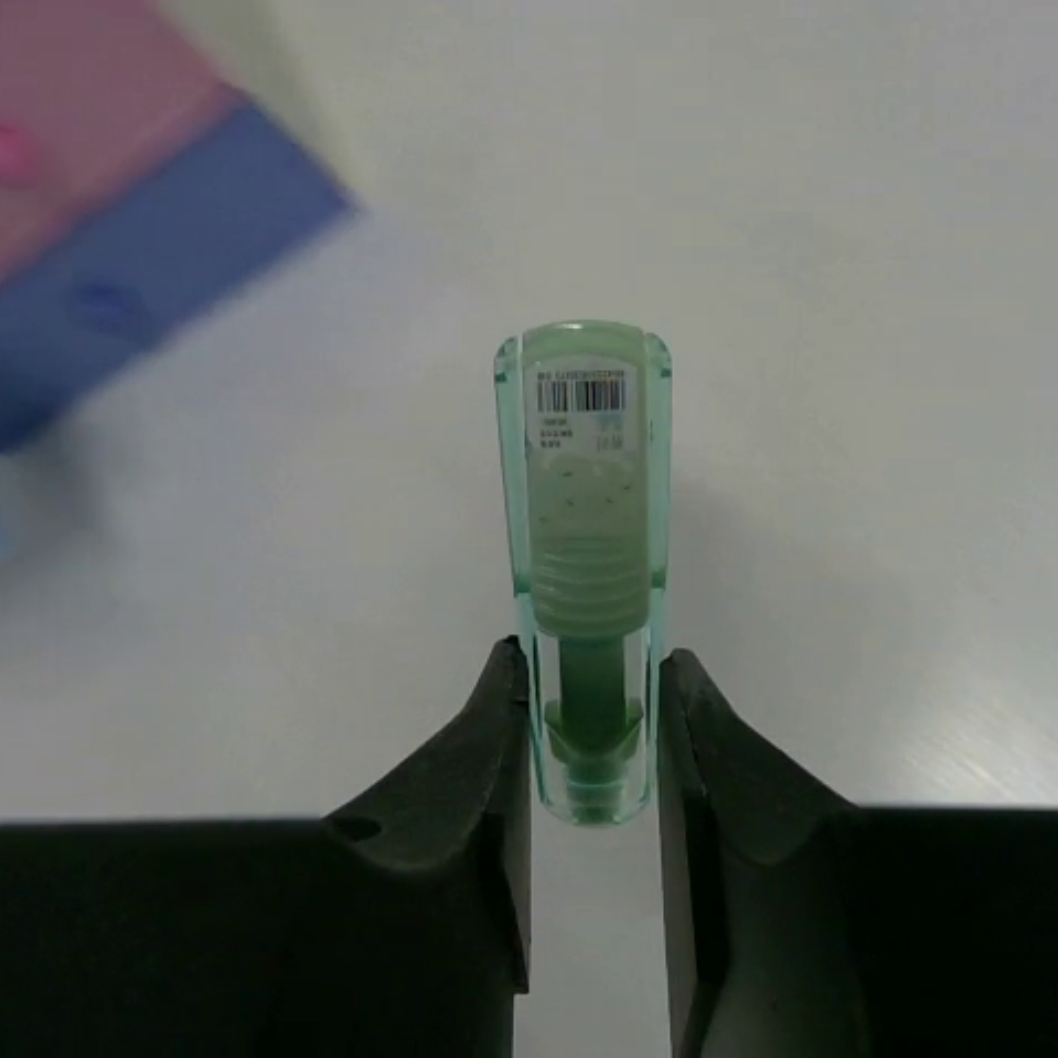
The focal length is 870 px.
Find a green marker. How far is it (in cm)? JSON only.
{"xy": [585, 497], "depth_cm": 12.9}
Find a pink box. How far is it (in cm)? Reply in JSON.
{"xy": [29, 111], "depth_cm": 28.4}
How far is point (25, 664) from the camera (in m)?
0.40
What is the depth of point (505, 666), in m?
0.13
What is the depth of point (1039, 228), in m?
0.31
